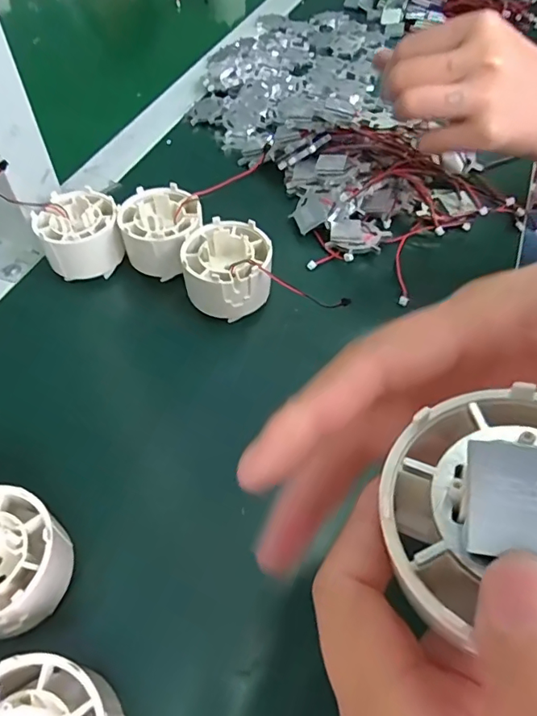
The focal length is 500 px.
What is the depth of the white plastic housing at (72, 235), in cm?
32.5
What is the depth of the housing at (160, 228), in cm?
32.2
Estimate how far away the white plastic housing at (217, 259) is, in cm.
29.8
